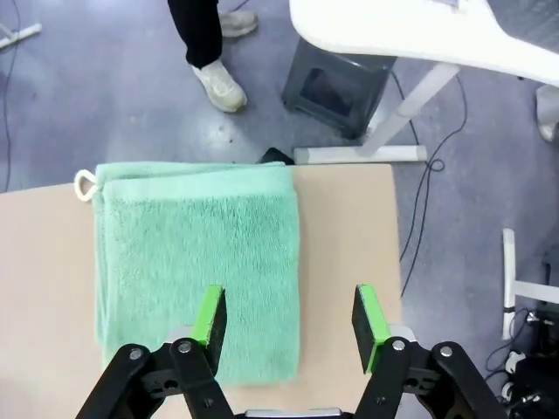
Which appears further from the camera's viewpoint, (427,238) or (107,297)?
(427,238)

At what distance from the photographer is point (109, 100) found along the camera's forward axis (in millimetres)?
1190

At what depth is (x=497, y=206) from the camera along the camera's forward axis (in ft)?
3.774

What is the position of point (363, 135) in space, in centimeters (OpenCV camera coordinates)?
(31.4, -29.9, 115.5)

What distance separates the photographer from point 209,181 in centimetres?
24.4

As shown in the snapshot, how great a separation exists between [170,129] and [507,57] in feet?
3.789

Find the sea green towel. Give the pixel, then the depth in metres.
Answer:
[197,262], 0.238 metres

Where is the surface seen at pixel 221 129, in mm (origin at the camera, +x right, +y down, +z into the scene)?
(-229, -326, 1177)

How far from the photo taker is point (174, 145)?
117.1cm

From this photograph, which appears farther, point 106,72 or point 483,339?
point 106,72

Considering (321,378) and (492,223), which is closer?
(321,378)

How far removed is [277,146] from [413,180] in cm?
54.2

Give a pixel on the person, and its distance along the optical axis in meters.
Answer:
(210, 43), 0.928 meters

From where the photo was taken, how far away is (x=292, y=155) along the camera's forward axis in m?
1.152

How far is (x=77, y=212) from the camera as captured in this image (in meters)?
0.260

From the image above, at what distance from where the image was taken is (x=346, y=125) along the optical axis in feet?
3.572

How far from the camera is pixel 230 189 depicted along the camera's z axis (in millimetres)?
240

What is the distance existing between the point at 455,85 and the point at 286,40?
78.0cm

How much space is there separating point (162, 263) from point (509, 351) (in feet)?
5.113
